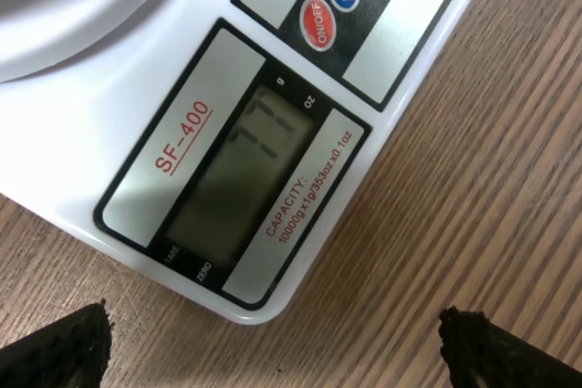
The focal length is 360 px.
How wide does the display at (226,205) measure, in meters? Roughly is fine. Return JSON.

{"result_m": 0.02}

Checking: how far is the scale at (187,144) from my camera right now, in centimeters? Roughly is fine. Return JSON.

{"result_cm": 10}

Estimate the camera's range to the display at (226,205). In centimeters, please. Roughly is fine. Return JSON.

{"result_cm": 11}

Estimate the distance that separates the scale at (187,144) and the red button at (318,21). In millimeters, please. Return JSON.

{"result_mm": 53}

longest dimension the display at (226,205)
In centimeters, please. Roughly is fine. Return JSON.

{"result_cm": 5}

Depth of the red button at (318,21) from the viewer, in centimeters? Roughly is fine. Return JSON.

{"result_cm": 11}

